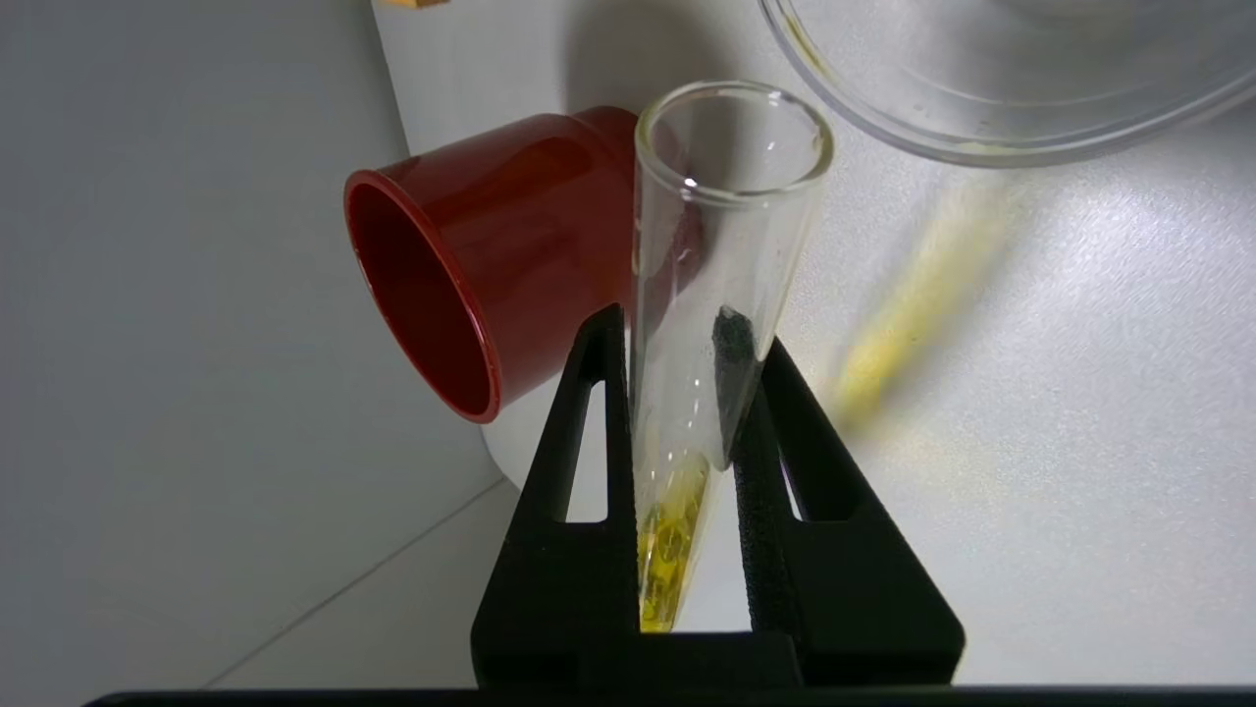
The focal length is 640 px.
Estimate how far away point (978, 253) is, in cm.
14.9
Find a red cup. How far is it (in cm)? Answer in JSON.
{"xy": [491, 222], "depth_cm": 16.7}
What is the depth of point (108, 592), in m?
0.369
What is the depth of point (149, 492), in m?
0.360
